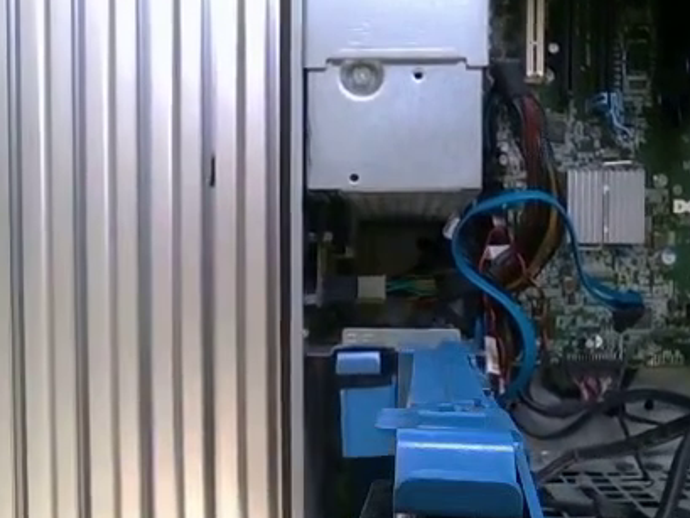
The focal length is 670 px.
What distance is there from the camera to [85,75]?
41.5 centimetres

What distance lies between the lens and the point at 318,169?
0.240m

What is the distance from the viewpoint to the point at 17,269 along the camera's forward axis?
1.358 feet

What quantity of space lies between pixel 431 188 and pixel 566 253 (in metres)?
0.169

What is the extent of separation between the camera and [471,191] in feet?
0.801

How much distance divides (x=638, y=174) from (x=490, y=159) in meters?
0.090

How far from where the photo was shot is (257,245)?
0.405 m

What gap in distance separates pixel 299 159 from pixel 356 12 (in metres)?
0.056

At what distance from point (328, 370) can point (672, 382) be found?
0.240 m

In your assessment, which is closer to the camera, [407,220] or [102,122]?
[407,220]

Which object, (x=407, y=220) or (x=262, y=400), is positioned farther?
(x=262, y=400)

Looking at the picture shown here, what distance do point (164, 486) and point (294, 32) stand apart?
0.933 ft

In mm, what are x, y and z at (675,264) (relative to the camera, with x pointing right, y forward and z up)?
(191, 374, -3)

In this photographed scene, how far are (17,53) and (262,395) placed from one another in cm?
25.3

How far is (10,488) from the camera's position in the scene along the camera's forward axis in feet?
1.320

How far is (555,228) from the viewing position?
1.030ft

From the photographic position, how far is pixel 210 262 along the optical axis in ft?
1.342

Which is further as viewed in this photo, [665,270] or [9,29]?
[9,29]

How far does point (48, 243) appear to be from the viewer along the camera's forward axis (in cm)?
41.1

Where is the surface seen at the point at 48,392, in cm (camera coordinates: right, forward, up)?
(-17.8, 40.6, -8.0)

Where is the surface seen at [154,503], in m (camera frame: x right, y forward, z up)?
(-0.114, 0.399, -0.147)

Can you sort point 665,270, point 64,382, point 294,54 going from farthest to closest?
point 64,382, point 665,270, point 294,54

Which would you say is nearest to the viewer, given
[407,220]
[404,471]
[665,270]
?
[404,471]
